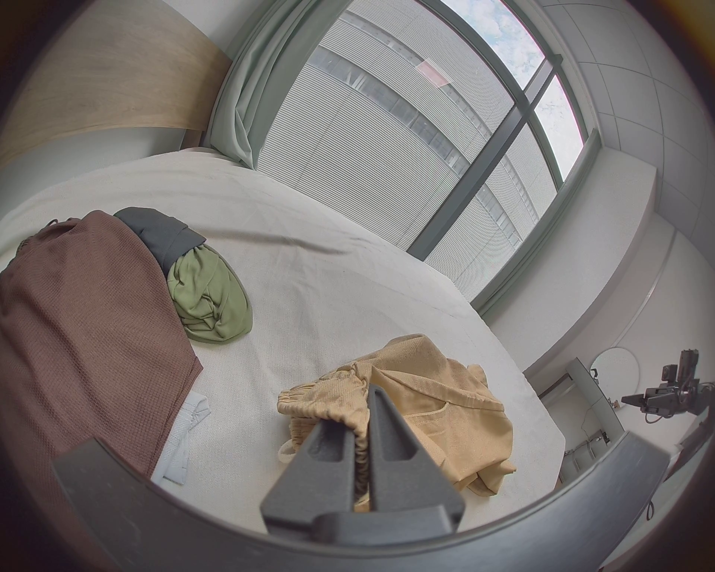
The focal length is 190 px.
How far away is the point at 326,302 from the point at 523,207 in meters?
2.059

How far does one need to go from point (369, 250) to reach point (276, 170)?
0.717 m

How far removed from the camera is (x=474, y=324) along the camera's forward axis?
911 millimetres

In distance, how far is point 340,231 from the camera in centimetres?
79.8

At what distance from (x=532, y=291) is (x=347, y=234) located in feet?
6.229

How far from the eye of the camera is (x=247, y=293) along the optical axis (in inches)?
10.59

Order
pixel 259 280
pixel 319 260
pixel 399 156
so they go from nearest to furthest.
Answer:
pixel 259 280 < pixel 319 260 < pixel 399 156

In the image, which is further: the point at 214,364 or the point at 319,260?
the point at 319,260

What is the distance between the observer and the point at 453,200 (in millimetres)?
1281

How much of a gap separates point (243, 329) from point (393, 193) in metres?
1.262

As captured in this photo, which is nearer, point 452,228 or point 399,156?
point 399,156

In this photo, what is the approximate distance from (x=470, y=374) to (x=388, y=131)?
126.5 cm

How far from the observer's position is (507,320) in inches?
64.23

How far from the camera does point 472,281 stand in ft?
5.774

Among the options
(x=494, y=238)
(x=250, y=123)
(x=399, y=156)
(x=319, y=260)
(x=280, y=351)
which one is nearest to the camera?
(x=280, y=351)

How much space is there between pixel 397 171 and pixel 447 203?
484 millimetres

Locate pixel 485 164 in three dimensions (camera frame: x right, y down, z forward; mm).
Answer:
(934, -893, 1099)

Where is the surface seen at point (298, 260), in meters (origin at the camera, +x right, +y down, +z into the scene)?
(-0.130, -0.059, 0.418)

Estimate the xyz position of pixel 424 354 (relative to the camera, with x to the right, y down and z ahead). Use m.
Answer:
(0.076, 0.077, 0.205)

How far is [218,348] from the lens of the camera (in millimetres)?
186

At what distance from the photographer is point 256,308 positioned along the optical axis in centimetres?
26.2

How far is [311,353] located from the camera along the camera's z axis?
258 mm

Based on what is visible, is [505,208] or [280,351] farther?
[505,208]
